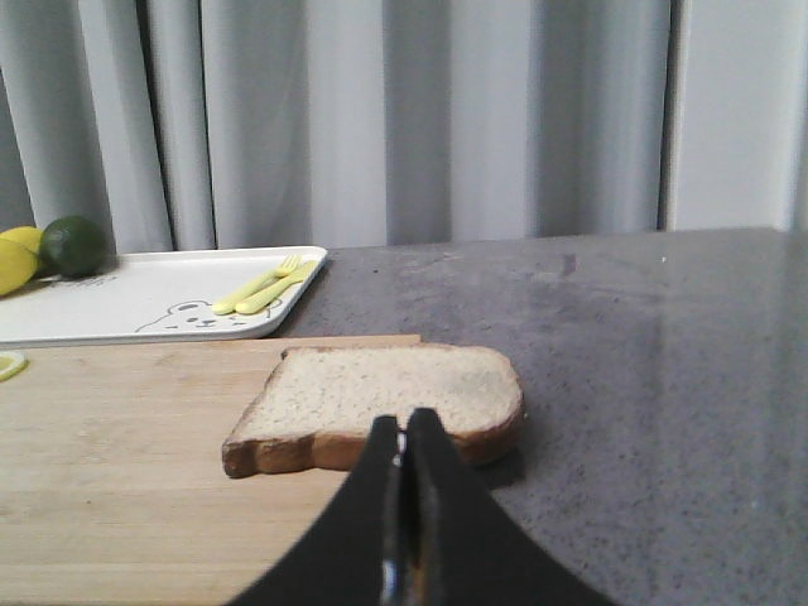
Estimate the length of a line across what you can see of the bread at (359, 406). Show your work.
Real size: about 13.7 cm
Endpoints: (244, 413), (521, 398)
Size in pixels = sqrt((521 - 244)^2 + (413 - 398)^2) = 277 px
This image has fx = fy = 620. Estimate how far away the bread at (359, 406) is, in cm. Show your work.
Depth = focal length * real size / size in pixels = 620 * 13.7 / 277 = 30.7 cm
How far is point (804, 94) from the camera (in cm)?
67.0
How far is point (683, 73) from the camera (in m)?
0.694
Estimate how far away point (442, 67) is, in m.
0.743
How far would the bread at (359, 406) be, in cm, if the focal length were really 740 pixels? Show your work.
Depth = focal length * real size / size in pixels = 740 * 13.7 / 277 = 36.6 cm
